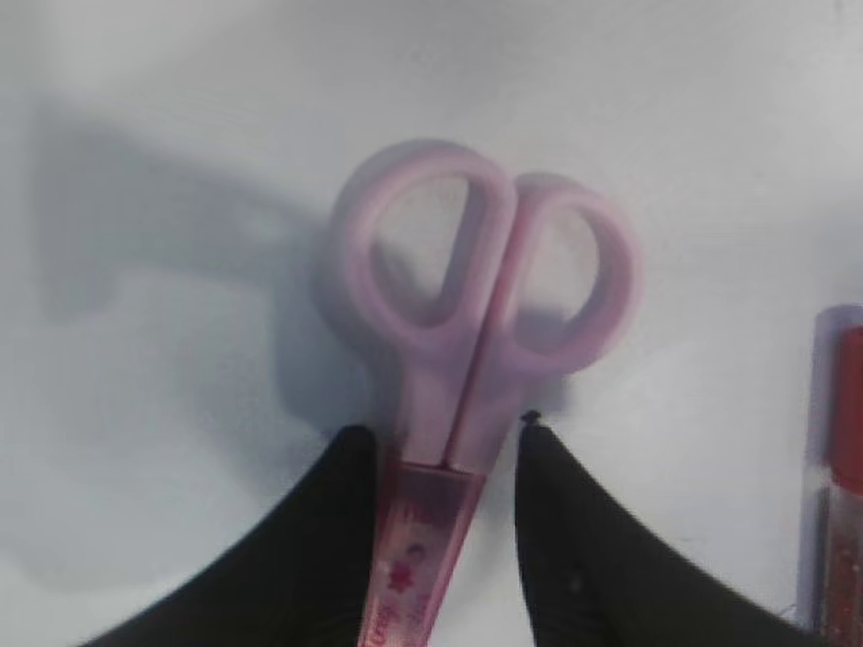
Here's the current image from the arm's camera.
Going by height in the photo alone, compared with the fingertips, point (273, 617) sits lower.
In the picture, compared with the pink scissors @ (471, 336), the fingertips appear lower.
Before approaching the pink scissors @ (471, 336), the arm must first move 0 in to the right and 1 in up.
